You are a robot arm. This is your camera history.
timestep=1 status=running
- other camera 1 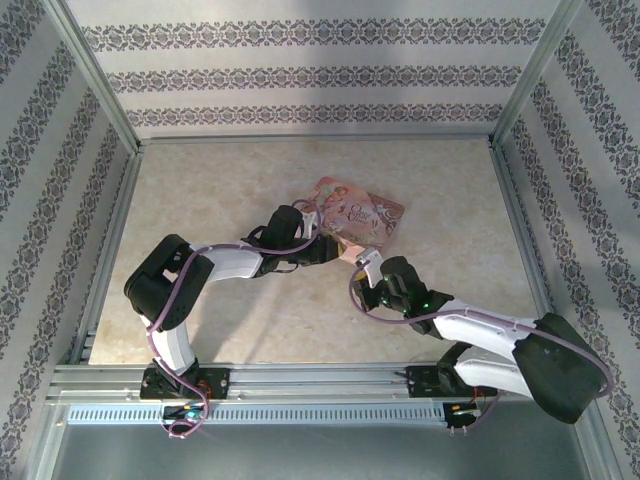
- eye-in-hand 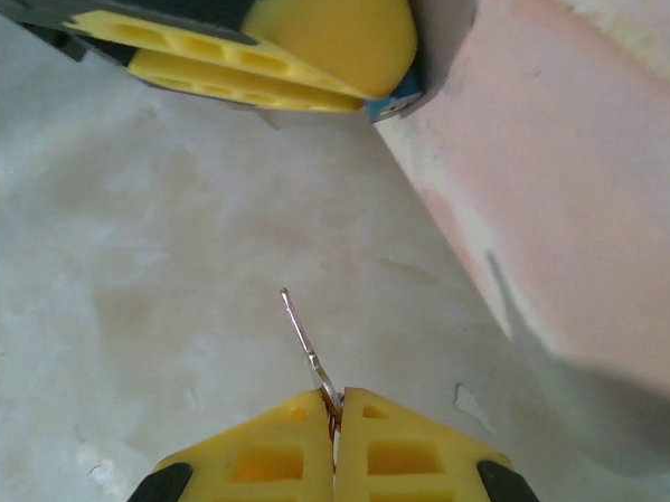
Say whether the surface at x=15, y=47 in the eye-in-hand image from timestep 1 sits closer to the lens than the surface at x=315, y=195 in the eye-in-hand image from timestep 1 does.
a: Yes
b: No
b
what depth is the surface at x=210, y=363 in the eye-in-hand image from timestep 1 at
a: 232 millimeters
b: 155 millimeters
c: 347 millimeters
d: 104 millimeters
b
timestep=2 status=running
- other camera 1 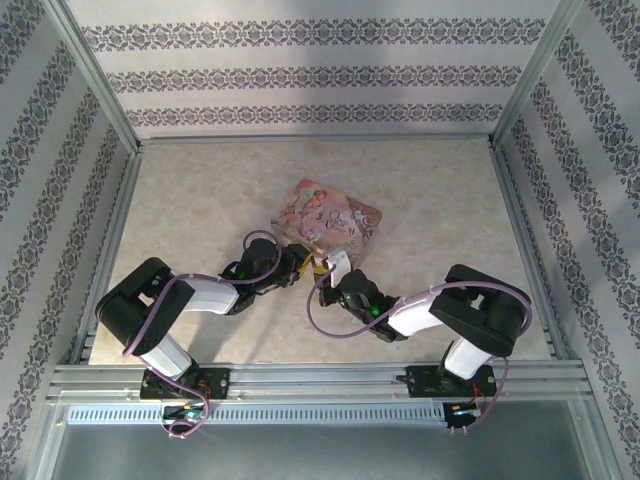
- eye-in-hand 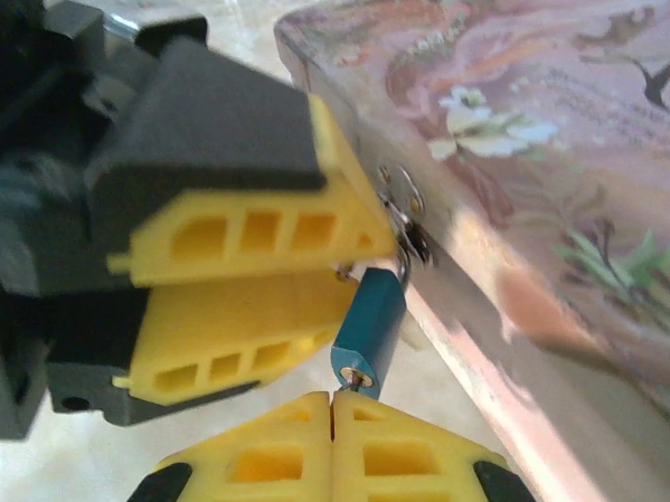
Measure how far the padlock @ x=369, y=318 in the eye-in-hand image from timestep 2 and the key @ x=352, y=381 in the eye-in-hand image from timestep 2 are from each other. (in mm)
15 millimeters
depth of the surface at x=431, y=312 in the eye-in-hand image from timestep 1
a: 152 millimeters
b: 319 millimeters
a
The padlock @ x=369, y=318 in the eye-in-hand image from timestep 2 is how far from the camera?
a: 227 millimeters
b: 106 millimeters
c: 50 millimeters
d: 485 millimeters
b
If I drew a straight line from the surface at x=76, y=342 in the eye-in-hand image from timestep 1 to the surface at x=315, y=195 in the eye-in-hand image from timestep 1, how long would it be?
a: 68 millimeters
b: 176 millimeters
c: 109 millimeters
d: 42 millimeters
c
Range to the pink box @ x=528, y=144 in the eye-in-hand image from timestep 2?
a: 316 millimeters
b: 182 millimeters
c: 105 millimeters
c
